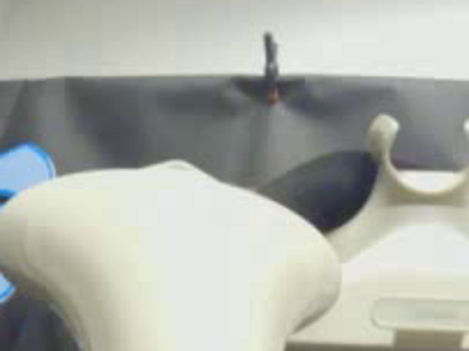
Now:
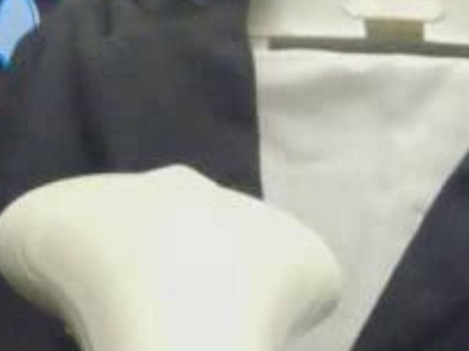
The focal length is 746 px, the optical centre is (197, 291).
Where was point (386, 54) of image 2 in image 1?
out of view
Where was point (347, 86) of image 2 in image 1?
out of view
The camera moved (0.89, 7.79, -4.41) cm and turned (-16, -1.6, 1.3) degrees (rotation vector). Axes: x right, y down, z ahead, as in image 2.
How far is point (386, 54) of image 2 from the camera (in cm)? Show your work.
Match in image 1: out of view, so can't triangulate
Estimated depth ≈ 31.1 cm
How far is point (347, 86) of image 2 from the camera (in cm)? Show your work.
Match in image 1: out of view, so can't triangulate
Estimated depth ≈ 30.2 cm
